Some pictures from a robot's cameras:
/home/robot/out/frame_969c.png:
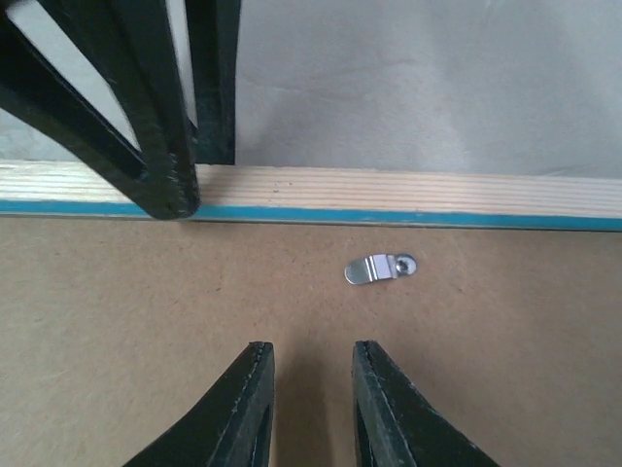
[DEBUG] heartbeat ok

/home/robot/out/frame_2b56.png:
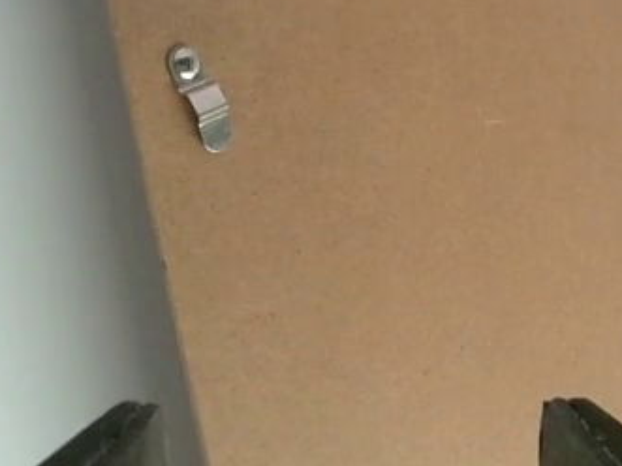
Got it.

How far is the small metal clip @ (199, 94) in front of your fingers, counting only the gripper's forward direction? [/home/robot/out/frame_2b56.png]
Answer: Around 0.055 metres forward.
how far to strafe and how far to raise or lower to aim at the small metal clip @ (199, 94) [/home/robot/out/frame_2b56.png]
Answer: 0.028 metres left and 0.029 metres up should do it.
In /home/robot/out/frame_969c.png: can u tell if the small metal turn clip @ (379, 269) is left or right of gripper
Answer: Confirmed: right.
